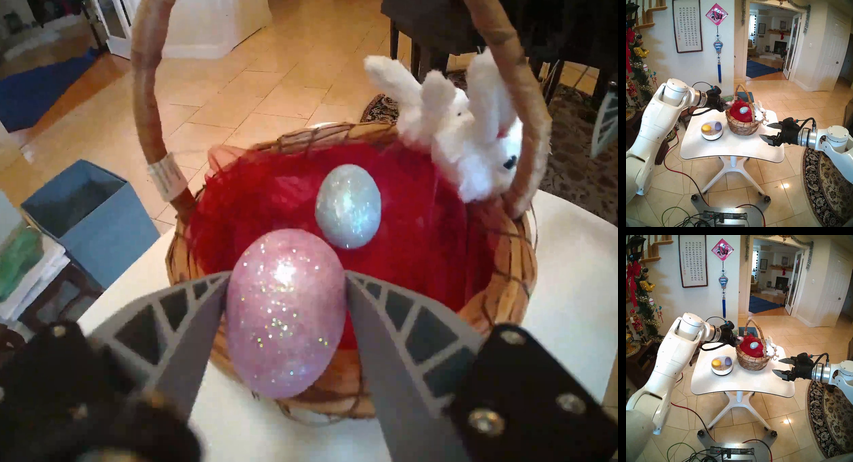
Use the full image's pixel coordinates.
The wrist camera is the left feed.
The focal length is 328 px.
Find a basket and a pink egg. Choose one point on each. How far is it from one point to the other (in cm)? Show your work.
Basket: pixel (511, 272), depth ≈ 17.3 cm
Pink egg: pixel (286, 312), depth ≈ 10.6 cm
Offset across the image ≈ 12.7 cm
Depth offset = 17.3 - 10.6 = 6.7 cm
Distance = sqrt(offset across the image^2 + depth offset^2) = sqrt(12.7^2 + 6.7^2) = 14.4 cm
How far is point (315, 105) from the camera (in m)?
2.125
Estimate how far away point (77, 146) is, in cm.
213.9
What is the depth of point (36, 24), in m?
3.969
